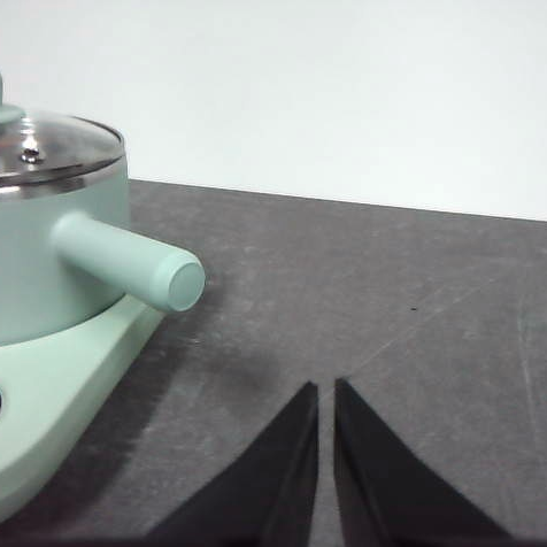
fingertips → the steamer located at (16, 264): 8.6 inches
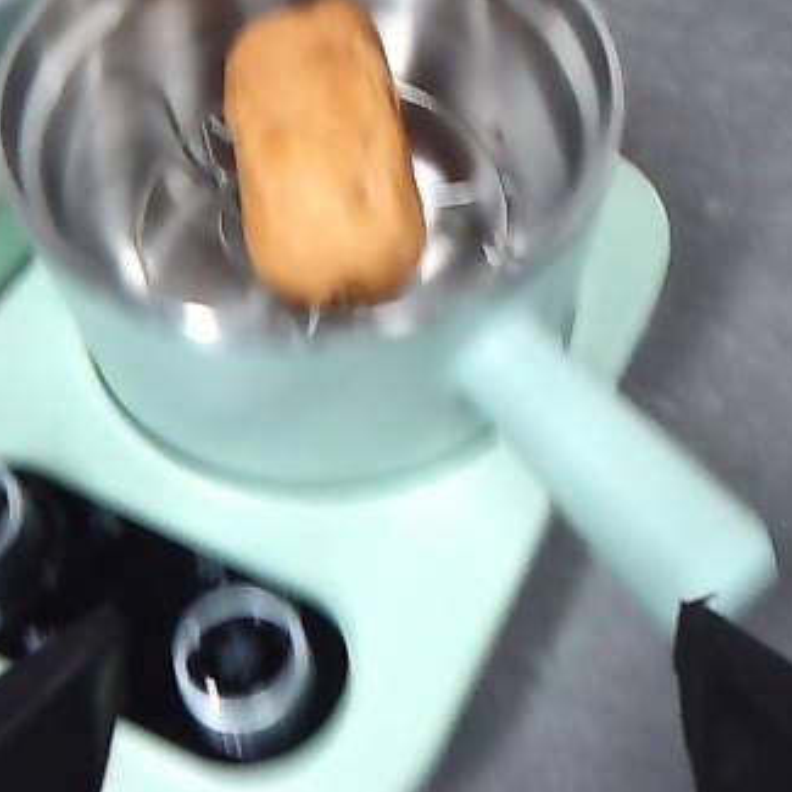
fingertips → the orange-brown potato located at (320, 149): 6.7 inches
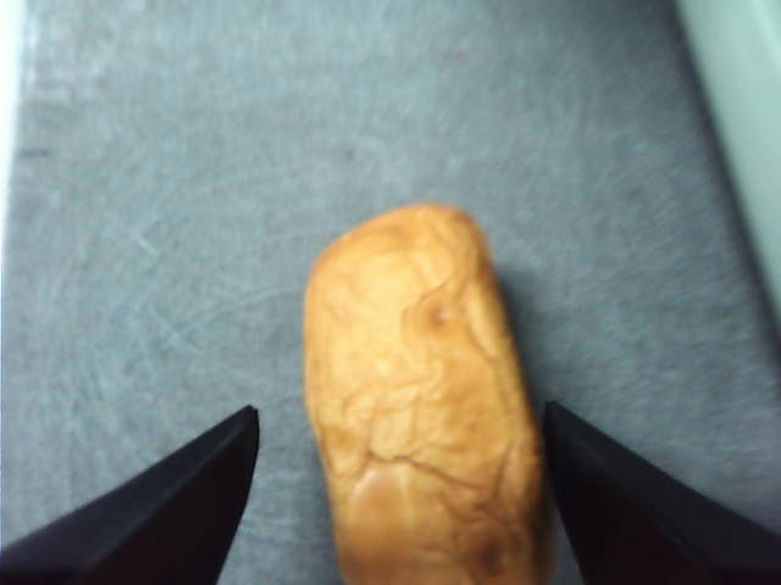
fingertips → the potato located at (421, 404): 0.8 inches
